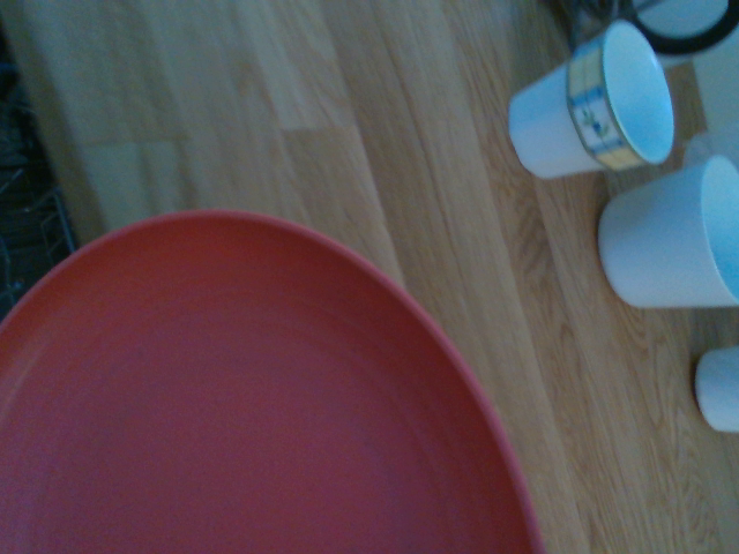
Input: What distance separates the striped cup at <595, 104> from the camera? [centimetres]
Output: 41.5 cm
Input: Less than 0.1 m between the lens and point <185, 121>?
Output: No
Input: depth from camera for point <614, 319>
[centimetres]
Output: 52.8 cm
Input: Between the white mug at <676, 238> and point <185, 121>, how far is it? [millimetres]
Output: 335 mm
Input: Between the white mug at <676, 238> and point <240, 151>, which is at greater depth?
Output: The white mug at <676, 238>
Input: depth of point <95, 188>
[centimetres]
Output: 28.0 cm
